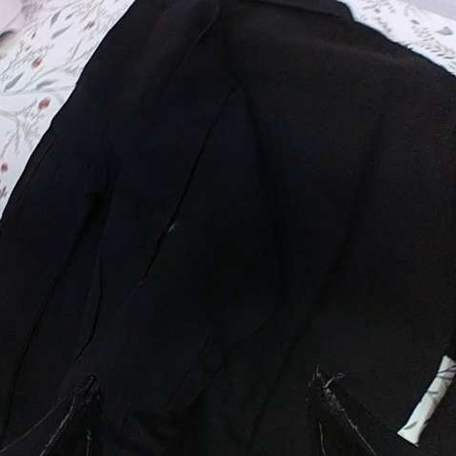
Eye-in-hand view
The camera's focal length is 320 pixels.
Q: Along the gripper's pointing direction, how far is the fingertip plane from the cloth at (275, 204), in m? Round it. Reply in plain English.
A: The gripper's remaining advance to be level with the cloth at (275, 204) is 0.13 m.
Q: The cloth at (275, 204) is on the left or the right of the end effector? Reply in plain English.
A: The cloth at (275, 204) is positioned to the gripper's right.
